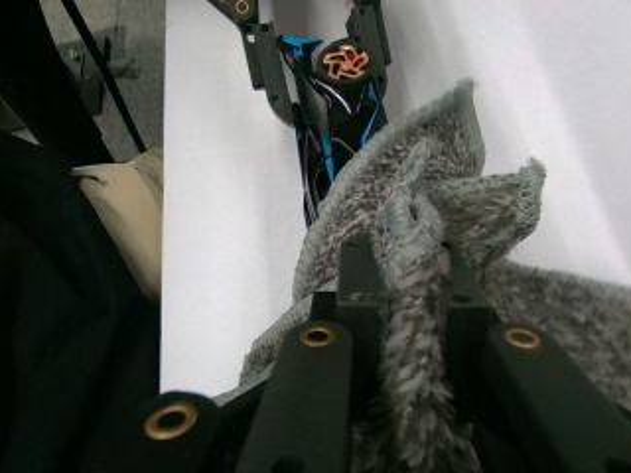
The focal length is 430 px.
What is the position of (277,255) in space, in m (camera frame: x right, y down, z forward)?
(-0.017, 0.009, 0.200)

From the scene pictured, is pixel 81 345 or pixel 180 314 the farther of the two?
pixel 81 345

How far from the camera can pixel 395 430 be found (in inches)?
2.62

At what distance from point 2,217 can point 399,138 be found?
0.29 meters

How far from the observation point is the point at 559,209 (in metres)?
0.18

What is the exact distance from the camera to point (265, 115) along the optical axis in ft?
0.78

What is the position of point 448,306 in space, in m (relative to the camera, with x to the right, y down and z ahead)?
(0.023, 0.012, 0.072)

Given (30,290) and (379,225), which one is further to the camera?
(30,290)

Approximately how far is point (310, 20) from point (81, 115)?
1.060ft

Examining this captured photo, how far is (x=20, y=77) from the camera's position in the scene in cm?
40.9

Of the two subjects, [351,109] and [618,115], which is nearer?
[351,109]

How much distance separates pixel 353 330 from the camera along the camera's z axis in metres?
0.07

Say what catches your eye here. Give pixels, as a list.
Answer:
- grey fuzzy cloth [446, 227]

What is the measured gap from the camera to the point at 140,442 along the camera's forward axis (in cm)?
5.2

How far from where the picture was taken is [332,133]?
0.517 feet

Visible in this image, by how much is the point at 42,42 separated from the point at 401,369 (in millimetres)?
459

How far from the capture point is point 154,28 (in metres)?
1.36

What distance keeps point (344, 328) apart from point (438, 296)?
0.063ft
